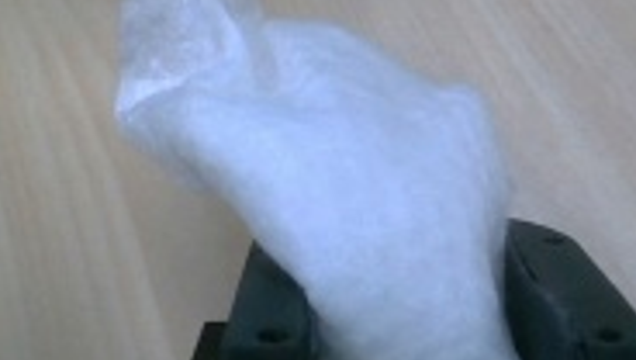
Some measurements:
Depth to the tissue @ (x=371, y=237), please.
8.3 centimetres or so.

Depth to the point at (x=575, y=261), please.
8.5 centimetres or so.

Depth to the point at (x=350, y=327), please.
8.1 centimetres or so.

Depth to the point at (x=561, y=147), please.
13.1 centimetres or so.

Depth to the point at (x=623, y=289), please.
11.5 centimetres or so.

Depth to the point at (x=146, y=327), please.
12.9 centimetres or so.

